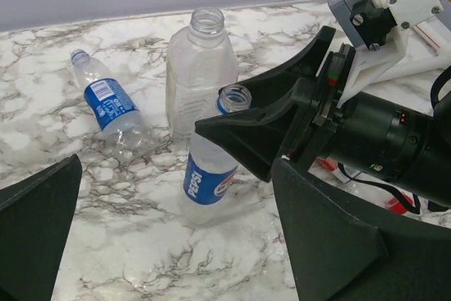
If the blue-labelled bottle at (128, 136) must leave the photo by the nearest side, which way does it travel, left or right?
Left

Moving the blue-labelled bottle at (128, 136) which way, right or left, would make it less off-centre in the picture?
Right

